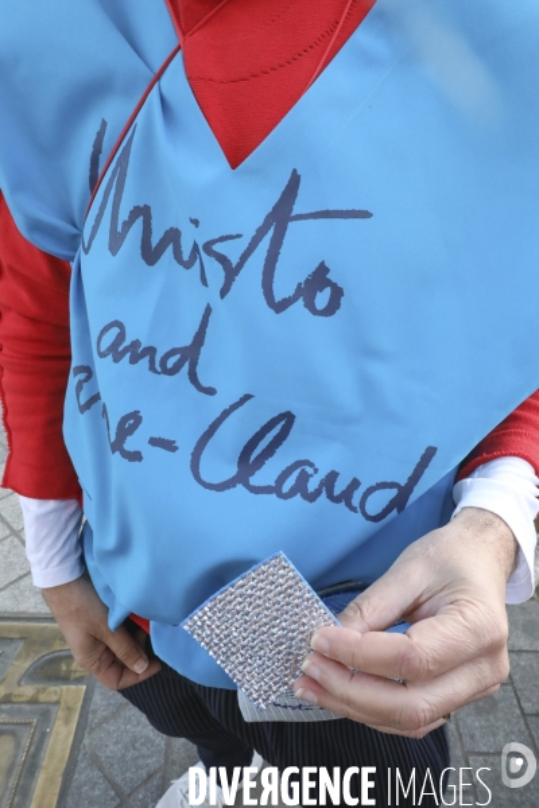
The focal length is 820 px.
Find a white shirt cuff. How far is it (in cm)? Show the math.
Pixel: (53, 540)
Edges: (47, 500), (58, 585)
Size in the image = √((58 − 47)² + (585 − 500)²) = 86 px
True size ≈ 7.3 cm
Distance = focal length × true size / size in the image = 820 × 7.3 / 86 = 69.6 cm
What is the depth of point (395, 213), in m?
0.488
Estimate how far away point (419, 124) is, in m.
0.485
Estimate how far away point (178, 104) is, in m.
0.515
